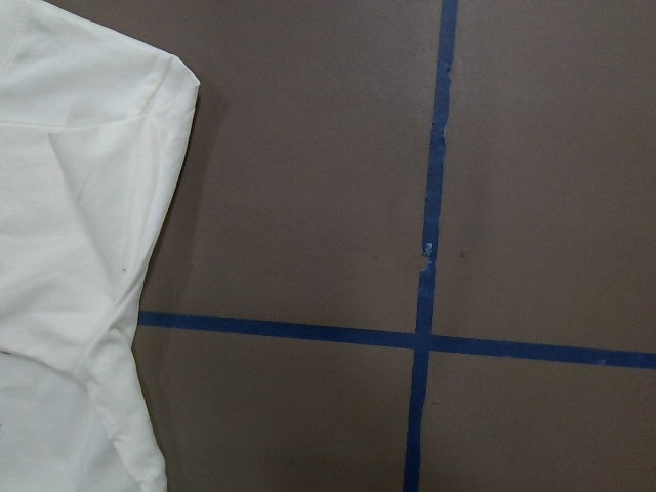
what is distance of the spot at (x=203, y=196) to the camera
=> 31.5 cm
Straight-line distance, the spot at (x=88, y=227) to the spot at (x=203, y=196)?
=> 8.1 cm
From the camera, how far is the spot at (x=88, y=227)?
=> 31.9 cm
Report the depth value at the spot at (x=533, y=233).
=> 30.0 cm
Estimate the camera's range to the spot at (x=431, y=425).
=> 30.2 cm
